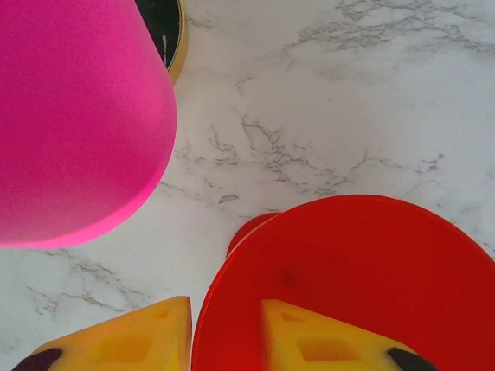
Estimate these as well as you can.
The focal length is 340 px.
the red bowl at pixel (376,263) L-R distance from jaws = 44 millimetres to the right.
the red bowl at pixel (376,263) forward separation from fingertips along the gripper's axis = 12 millimetres.
